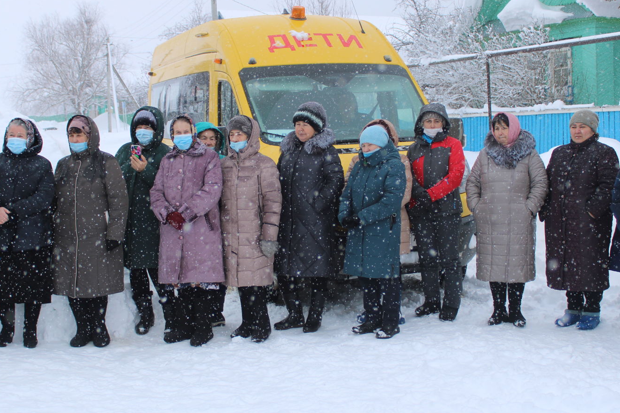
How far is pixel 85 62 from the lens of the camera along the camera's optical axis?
5425 cm

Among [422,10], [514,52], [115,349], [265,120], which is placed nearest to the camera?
[115,349]

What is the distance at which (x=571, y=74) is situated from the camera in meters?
19.5

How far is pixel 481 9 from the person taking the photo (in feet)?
77.8

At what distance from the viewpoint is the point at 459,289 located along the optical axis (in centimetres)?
560

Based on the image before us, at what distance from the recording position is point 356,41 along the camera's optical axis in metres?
6.94

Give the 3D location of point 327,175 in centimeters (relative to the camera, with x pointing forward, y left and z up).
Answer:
(517, -13, 23)

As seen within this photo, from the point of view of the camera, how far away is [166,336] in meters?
5.23

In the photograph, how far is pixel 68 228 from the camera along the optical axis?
4.99m

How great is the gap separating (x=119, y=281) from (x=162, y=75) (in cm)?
426

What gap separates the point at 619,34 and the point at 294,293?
233 inches

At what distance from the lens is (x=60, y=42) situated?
55167 mm

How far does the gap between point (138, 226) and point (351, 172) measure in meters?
1.70

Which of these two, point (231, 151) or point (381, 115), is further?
point (381, 115)

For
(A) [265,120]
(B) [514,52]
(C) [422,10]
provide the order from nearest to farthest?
1. (A) [265,120]
2. (B) [514,52]
3. (C) [422,10]

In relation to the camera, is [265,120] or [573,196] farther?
[265,120]

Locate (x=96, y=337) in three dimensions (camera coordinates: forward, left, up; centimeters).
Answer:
(507, 160, -99)

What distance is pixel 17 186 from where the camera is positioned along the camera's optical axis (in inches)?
193

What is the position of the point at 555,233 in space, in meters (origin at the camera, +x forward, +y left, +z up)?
(5.26, -1.88, -0.21)

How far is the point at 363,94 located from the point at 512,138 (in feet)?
5.51

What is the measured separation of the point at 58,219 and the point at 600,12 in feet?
59.7

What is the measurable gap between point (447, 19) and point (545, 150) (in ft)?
34.8

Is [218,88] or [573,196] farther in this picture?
[218,88]
